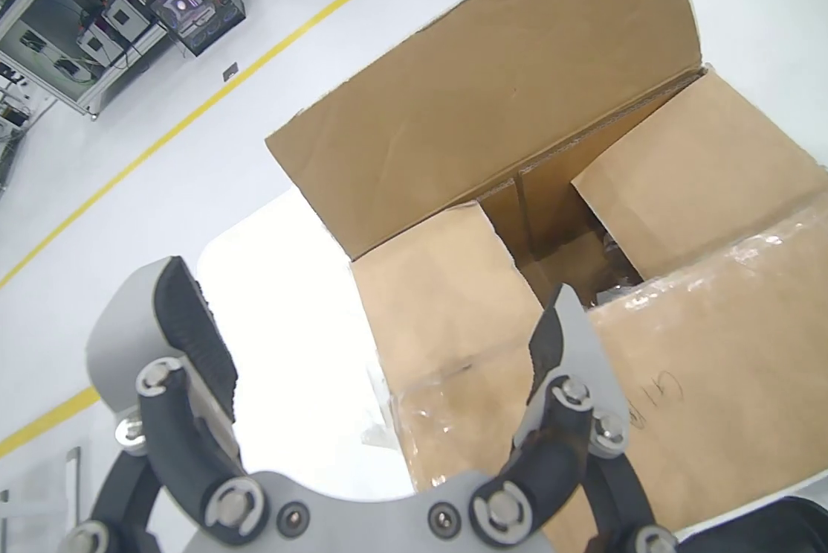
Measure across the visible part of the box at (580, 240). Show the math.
Physical span ≈ 31.7 cm
Edges: (448, 13), (735, 505)
Span in the image = √((735 − 448)² + (505 − 13)²) = 570 px
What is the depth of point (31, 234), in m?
2.557
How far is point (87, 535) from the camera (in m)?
0.065
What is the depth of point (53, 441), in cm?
160.0
